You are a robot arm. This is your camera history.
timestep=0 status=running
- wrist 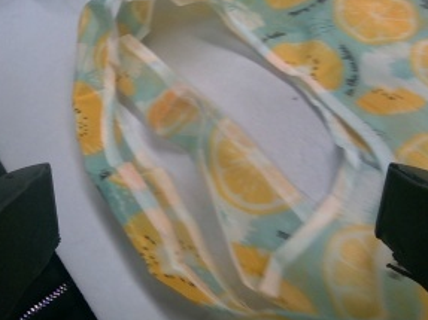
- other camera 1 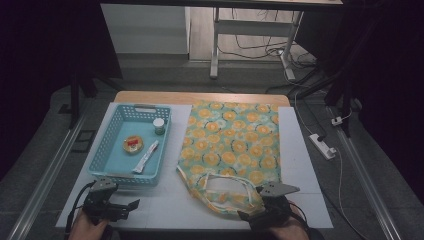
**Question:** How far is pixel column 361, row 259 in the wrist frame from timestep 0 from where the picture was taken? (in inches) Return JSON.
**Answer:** {"result_in": 5.4}

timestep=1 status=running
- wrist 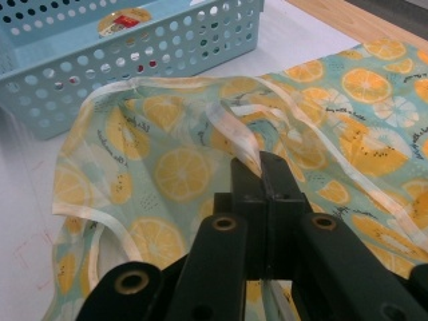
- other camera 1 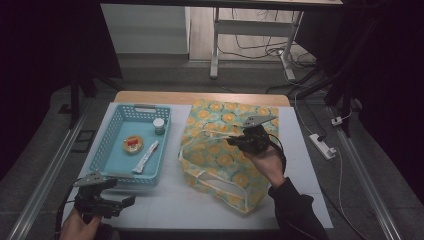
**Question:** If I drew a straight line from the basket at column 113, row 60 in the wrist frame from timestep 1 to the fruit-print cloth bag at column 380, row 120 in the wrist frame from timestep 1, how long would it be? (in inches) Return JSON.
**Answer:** {"result_in": 10.4}

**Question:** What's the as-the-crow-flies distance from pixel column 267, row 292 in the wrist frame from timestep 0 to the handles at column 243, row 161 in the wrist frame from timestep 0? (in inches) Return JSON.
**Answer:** {"result_in": 2.4}

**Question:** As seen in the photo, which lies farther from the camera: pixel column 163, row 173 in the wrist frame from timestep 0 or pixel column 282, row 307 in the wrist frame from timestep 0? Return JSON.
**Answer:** {"result": "pixel column 163, row 173 in the wrist frame from timestep 0"}

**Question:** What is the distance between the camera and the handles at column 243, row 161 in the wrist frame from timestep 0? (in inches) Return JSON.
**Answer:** {"result_in": 6.4}

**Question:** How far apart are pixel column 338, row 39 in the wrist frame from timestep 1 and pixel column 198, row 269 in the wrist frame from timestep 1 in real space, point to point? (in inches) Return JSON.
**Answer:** {"result_in": 15.4}

